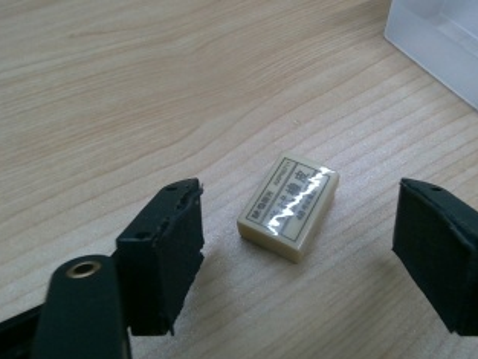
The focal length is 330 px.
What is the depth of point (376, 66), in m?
0.162
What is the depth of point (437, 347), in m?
0.096
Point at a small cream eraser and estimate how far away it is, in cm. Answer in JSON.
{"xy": [281, 216], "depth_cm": 10.5}
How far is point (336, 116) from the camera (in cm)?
14.5
